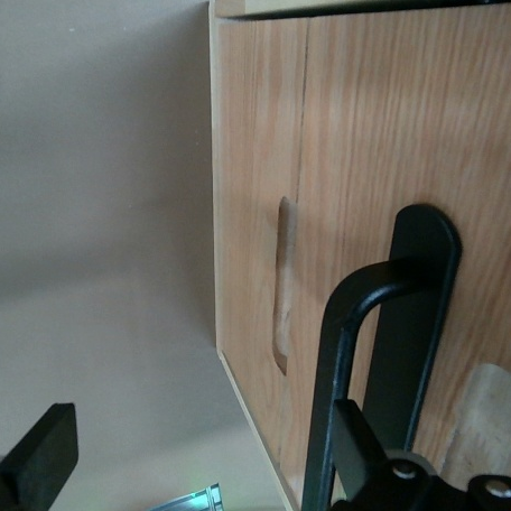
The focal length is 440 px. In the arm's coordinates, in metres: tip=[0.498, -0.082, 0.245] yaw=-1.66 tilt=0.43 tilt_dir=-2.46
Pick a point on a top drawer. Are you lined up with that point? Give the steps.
Top drawer: at (410, 164)
Where the gripper would land: (129, 188)
Offset right in the image ≈ 0.076 m
Offset up in the image ≈ 0.079 m
Image right, in the arm's axes = (cos(yaw), sin(yaw)) = (cos(-1.66), sin(-1.66)) = (-0.089, -0.996)
Image up, in the arm's axes = (-sin(yaw), cos(yaw)) = (0.996, -0.089)
Move = offset right × image right + offset up × image up = 0.076 × (-0.089, -0.996) + 0.079 × (0.996, -0.089) = (0.072, -0.083) m
New position = tip + move = (0.498, -0.082) + (0.072, -0.083) = (0.570, -0.165) m
Distance to move = √(0.072² + (-0.083)²) = 0.110 m
Lined up (within 0.02 m)? 0.110 ≥ 0.02, so no
